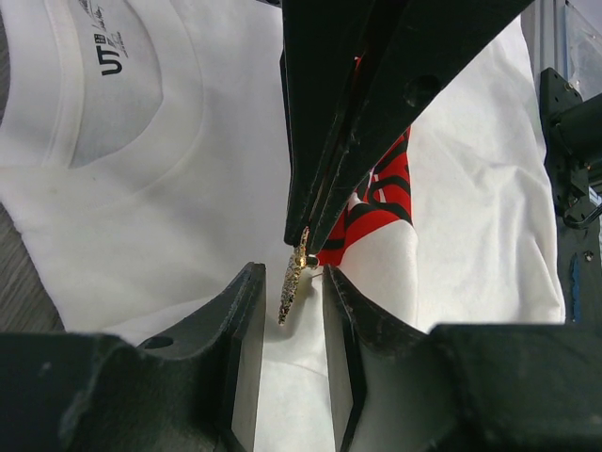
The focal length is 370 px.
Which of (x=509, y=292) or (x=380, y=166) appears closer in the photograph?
(x=380, y=166)

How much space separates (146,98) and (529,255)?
31.1 cm

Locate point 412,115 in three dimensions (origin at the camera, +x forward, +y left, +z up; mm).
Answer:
(97, -29, 30)

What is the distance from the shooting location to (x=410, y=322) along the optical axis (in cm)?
18.1

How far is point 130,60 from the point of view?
197 mm

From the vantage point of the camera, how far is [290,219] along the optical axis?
0.448 feet

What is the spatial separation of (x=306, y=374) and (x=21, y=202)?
154mm

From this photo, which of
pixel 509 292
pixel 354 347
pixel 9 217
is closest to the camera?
pixel 354 347

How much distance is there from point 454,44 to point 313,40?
1.22 inches

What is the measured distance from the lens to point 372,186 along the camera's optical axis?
0.230m

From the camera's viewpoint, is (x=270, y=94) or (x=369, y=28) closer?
(x=369, y=28)

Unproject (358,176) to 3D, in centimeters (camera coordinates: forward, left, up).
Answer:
(11.7, -1.8, 1.6)

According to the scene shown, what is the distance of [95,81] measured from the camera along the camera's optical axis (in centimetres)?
18.3

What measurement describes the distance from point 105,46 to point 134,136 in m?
0.048

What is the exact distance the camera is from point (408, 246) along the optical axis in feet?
0.611

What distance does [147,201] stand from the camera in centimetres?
18.2

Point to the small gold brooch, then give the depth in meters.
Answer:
(293,277), 0.149 meters

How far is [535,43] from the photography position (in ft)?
1.535
